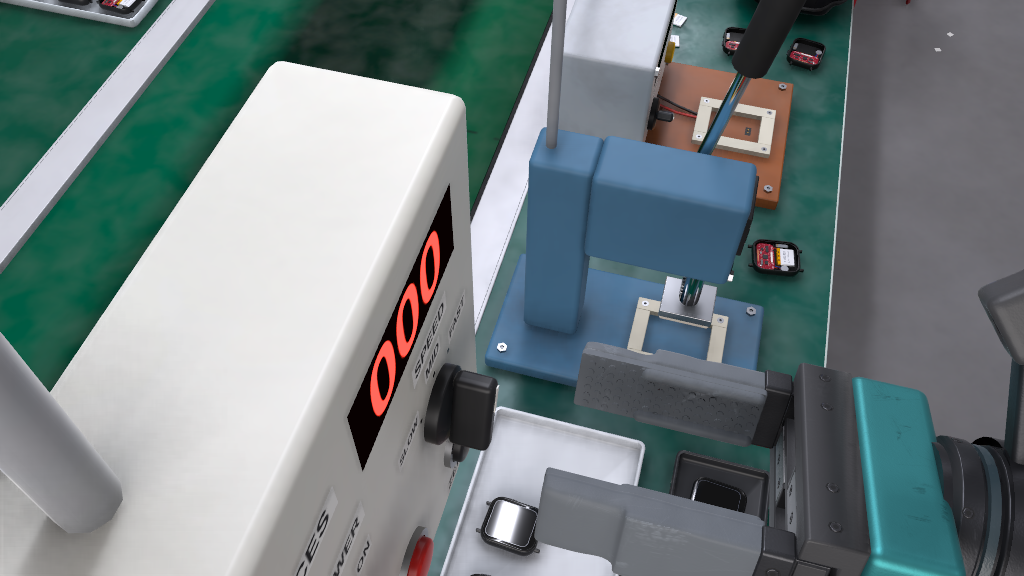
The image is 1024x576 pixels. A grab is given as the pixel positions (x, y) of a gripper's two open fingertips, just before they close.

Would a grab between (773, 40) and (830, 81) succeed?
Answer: Yes

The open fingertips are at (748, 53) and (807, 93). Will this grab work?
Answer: No

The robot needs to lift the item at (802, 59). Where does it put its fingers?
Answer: [[777, 50], [831, 64]]

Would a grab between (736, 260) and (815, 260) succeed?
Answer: Yes

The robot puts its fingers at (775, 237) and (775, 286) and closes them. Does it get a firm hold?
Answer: Yes

